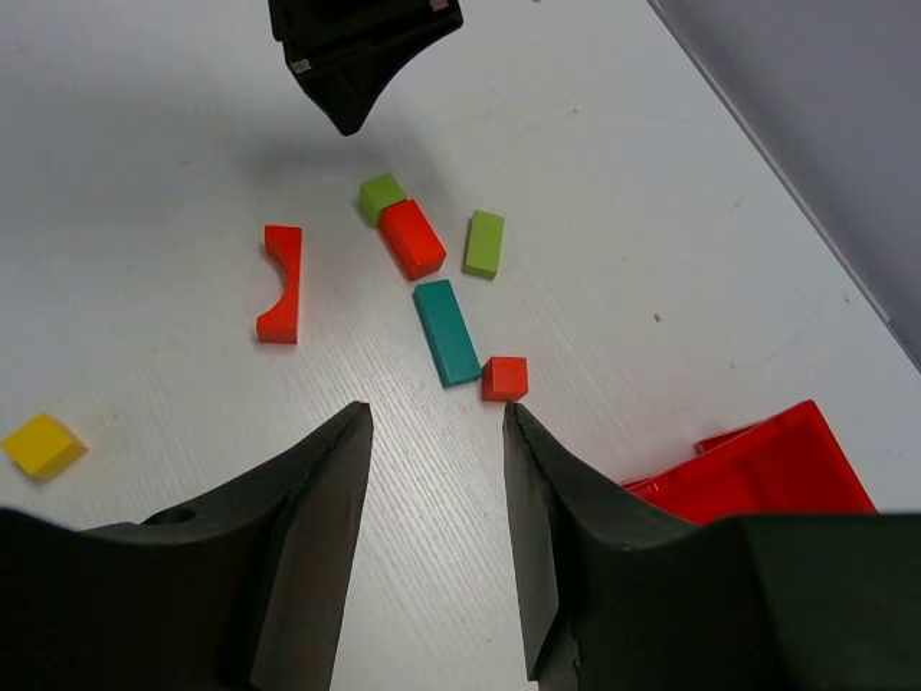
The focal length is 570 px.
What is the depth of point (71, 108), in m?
0.396
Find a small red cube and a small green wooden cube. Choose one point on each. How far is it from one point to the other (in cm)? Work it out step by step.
Small red cube: pixel (504, 373), depth: about 37.8 cm
Small green wooden cube: pixel (379, 193), depth: about 40.4 cm
Offset across the image: about 15.5 cm
Depth offset = 40.4 - 37.8 = 2.6 cm
Straight-line distance = sqrt(offset across the image^2 + depth offset^2) = sqrt(15.5^2 + 2.6^2) = 15.7 cm
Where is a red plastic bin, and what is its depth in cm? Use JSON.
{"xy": [782, 464], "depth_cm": 38.8}
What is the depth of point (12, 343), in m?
0.335
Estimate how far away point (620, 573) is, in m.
0.046
